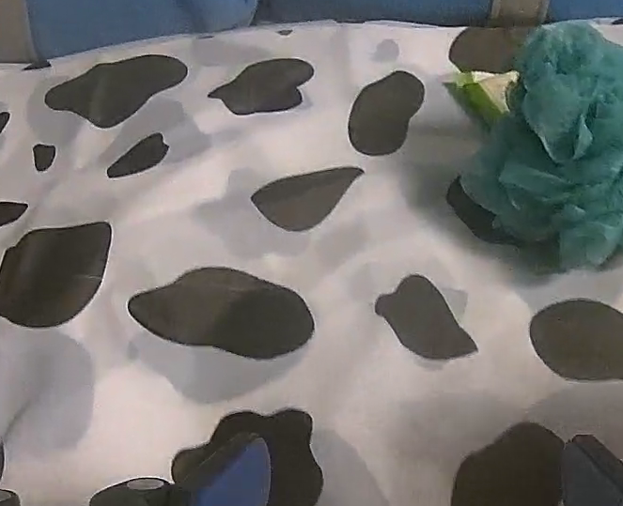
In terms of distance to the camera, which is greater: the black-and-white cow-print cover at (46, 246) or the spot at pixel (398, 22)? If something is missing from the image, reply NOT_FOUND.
The spot at pixel (398, 22).
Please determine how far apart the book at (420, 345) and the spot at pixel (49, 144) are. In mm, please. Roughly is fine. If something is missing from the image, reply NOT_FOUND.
NOT_FOUND
